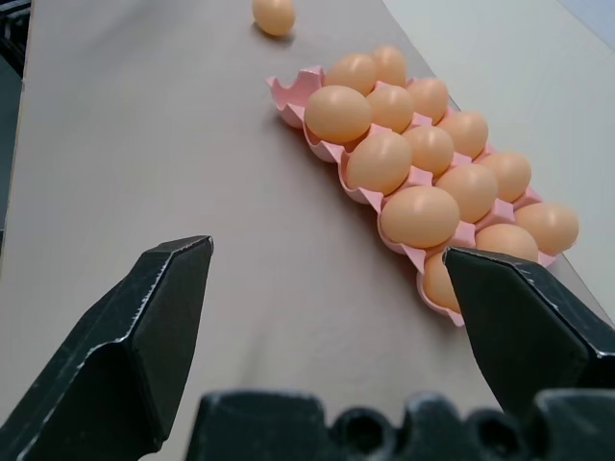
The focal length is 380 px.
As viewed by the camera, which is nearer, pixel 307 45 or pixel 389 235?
pixel 389 235

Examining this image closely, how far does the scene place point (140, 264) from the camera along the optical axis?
70mm

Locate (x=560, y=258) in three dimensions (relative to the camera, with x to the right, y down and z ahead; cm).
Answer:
(20.5, 2.3, 30.0)

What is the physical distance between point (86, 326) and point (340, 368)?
0.16 m

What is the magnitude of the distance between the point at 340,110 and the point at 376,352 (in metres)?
0.16

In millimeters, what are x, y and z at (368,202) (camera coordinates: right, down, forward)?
(41, -17, 240)

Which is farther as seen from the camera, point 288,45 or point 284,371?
point 288,45

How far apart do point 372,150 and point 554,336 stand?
7.62 inches

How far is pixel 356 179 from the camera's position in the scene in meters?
0.24

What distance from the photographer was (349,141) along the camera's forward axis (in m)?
0.27

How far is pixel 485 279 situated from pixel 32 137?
0.28 metres

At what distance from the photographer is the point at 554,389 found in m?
0.06

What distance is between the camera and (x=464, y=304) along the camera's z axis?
9.4 centimetres

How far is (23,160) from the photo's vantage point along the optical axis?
0.772 ft

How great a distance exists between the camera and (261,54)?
36.0 cm

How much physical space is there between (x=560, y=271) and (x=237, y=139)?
0.878 ft

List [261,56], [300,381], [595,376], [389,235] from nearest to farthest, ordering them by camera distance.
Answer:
[595,376] < [300,381] < [389,235] < [261,56]

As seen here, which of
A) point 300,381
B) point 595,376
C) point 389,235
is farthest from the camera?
point 389,235

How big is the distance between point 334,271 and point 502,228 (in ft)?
0.36

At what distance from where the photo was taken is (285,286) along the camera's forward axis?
0.22m

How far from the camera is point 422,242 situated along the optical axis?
224 mm

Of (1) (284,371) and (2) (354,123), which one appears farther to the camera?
(2) (354,123)

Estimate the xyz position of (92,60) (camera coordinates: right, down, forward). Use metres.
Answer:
(-0.169, -0.136, 0.302)
